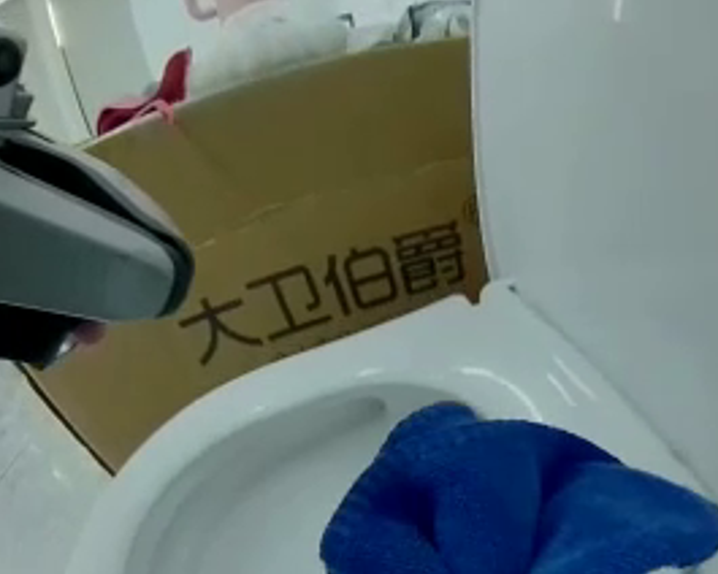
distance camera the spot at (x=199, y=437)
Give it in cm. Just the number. 36.1
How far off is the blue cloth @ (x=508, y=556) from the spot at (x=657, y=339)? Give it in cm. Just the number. 15.5
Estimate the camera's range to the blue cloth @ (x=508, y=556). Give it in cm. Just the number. 8.1
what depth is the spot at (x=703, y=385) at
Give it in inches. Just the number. 5.5
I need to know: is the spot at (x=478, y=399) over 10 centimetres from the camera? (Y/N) Y.
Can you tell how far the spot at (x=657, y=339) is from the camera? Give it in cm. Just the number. 17.2
